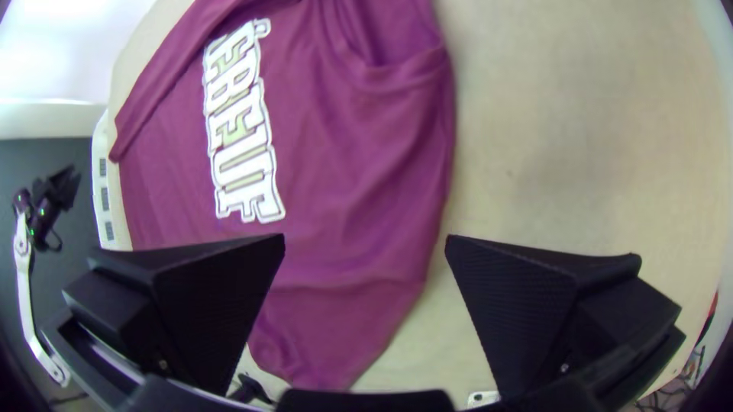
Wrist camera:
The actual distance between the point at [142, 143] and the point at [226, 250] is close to 45 cm.
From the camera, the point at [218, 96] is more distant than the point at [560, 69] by 11 cm.
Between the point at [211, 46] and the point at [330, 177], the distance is 22 cm.
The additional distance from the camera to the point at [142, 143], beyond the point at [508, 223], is 18 cm.
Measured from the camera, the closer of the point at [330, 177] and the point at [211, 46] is the point at [330, 177].
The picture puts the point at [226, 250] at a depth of 6 cm.
